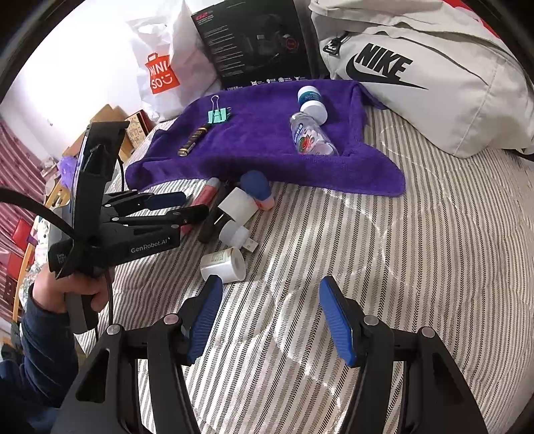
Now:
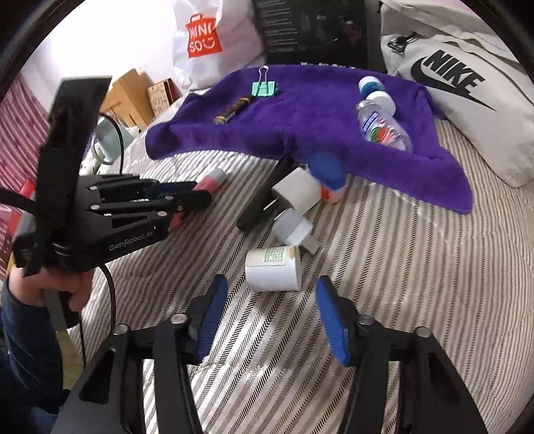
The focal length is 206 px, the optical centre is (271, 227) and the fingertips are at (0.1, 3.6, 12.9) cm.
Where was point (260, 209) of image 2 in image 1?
[213, 224]
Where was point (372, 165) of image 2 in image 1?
[297, 172]
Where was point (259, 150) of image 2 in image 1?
[215, 174]
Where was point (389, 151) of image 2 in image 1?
[308, 158]
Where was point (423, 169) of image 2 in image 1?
[340, 167]
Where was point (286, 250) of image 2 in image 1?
[225, 251]
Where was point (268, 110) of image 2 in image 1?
[221, 136]
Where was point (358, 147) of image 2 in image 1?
[283, 160]
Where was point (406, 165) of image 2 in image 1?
[324, 167]
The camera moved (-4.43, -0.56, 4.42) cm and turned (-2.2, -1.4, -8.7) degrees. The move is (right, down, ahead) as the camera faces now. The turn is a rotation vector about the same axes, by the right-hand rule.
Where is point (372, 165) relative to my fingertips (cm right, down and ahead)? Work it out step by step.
Same point in image 1: (297, 172)
Lens distortion: too large to triangulate
Estimated depth ~ 14.7 cm
Right of the camera ~ 8.2 cm
Down from the camera ~ -5.1 cm
Offset = (right, down, depth) - fingertips = (8.2, -5.1, 14.7) - (0.1, 3.6, 12.9) = (8.1, -8.7, 1.8) cm
Would closing now pinch that exact spot? no
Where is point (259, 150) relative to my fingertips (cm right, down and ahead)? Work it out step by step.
Same point in image 1: (215, 174)
Lens distortion: too large to triangulate
Estimated depth ~ 19.7 cm
Right of the camera ~ -1.2 cm
Down from the camera ~ -7.7 cm
Offset = (right, down, depth) - fingertips = (-1.2, -7.7, 19.7) - (0.1, 3.6, 12.9) = (-1.3, -11.3, 6.8) cm
Would closing now pinch that exact spot? no
